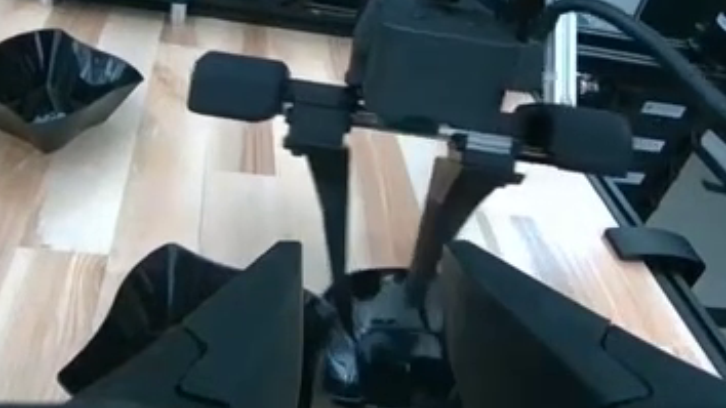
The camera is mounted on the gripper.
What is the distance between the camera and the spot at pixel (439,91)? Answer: approximately 9.6 inches
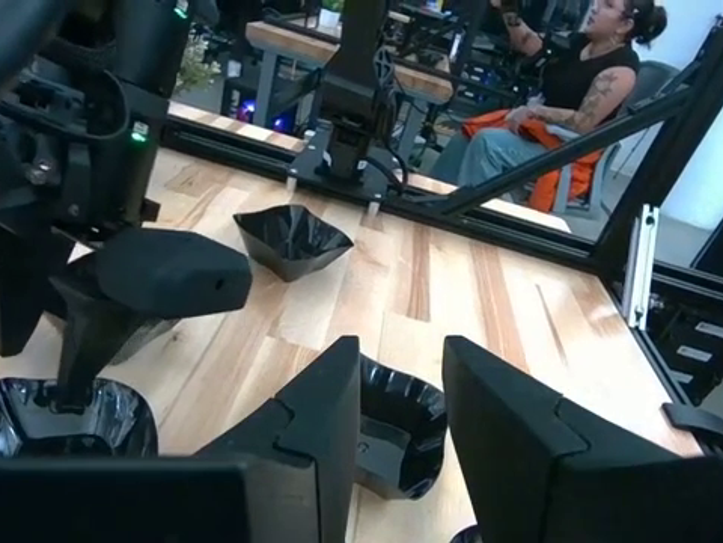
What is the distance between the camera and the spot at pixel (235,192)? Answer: approximately 21.8 inches
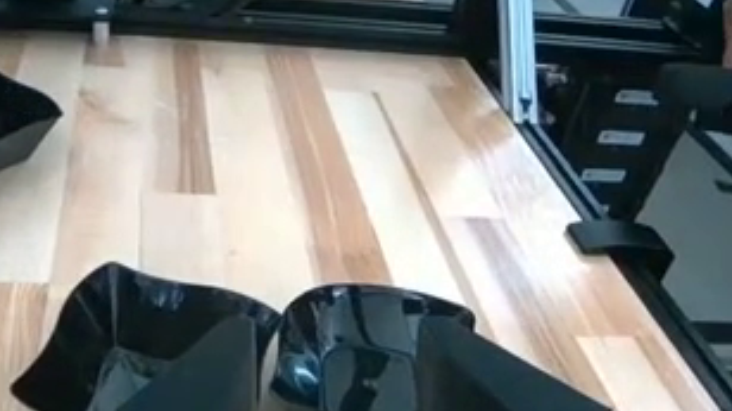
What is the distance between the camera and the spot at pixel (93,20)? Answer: approximately 22.5 inches
